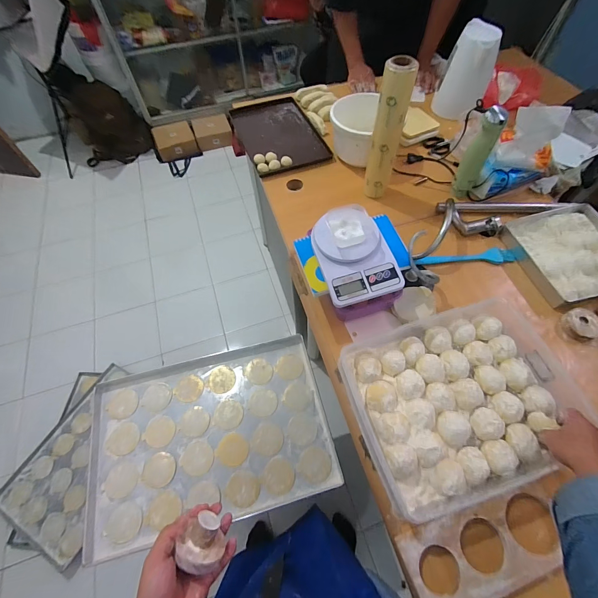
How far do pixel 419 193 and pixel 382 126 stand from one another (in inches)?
9.86

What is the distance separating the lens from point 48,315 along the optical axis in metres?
1.553

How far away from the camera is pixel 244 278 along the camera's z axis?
1.635 metres

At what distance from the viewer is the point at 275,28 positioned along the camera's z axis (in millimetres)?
2067

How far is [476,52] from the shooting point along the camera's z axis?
85.6 cm

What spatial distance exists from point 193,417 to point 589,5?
2535mm

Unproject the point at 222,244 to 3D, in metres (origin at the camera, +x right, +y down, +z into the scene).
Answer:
(-0.454, -0.321, 1.790)

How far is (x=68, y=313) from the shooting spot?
61.08 inches

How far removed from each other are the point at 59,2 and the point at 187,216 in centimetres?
107.8

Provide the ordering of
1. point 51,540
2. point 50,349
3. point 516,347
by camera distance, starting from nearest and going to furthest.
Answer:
point 516,347 < point 51,540 < point 50,349

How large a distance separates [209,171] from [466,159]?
5.766ft

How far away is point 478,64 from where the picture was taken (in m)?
0.865

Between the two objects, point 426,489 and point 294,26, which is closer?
point 426,489

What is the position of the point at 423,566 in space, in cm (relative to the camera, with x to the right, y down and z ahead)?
(18.5, 40.0, 45.0)

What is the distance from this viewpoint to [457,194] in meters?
0.812

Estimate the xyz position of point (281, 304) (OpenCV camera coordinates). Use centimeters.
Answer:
(-9.1, 3.0, 153.6)

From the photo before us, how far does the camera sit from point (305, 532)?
67.1 centimetres

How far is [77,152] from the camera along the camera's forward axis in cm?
218.1

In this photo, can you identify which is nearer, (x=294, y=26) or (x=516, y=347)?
(x=516, y=347)

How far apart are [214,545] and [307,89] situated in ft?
4.184

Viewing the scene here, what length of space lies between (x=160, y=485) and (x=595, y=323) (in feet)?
3.389

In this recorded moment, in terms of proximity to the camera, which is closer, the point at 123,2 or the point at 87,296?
the point at 87,296

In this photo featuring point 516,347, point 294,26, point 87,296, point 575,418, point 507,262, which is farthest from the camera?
point 294,26
